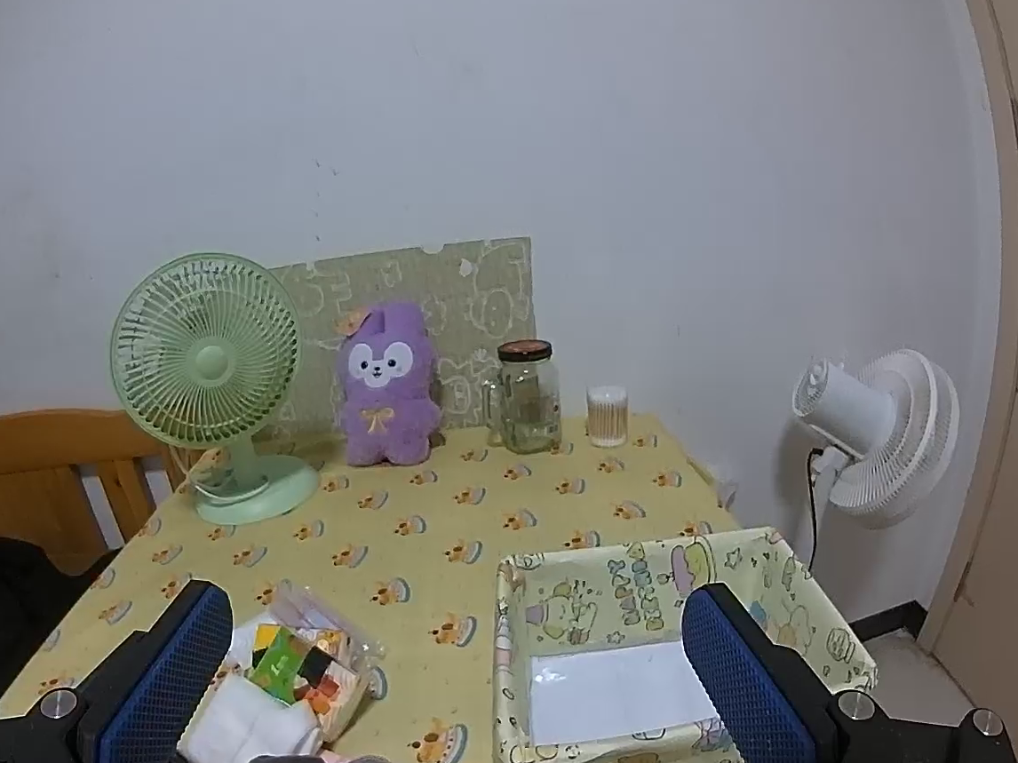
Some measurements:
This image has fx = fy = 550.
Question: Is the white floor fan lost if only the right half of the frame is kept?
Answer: no

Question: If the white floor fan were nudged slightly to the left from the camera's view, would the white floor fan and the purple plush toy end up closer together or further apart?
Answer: closer together

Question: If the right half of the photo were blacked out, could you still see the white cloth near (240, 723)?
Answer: yes

